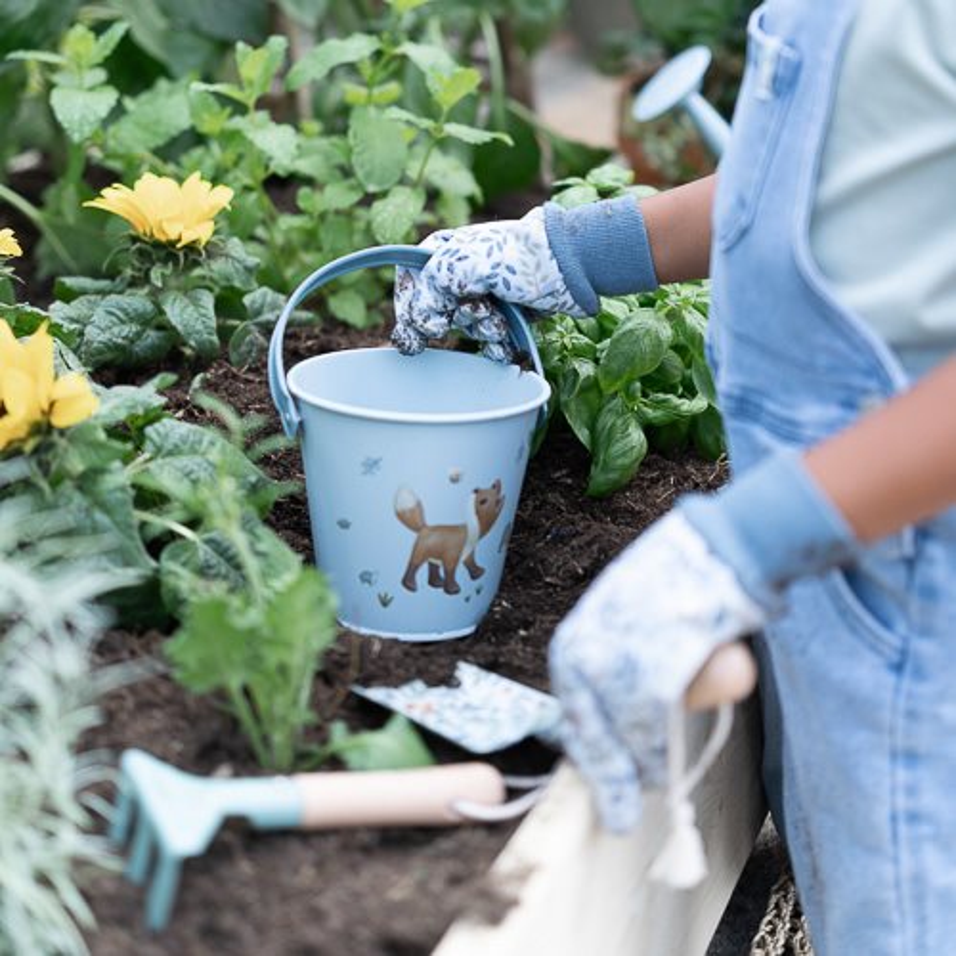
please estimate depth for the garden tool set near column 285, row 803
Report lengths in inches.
That's 43.4 in.
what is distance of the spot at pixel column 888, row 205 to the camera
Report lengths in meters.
About 1.112 m from the camera.
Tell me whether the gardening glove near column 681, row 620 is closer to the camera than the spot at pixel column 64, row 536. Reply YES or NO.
YES
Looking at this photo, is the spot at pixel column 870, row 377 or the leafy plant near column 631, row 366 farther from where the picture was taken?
The leafy plant near column 631, row 366 lies farther out.
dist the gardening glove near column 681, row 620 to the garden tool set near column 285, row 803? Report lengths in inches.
I get 7.7 in.
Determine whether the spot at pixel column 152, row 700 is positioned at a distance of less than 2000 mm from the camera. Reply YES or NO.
YES
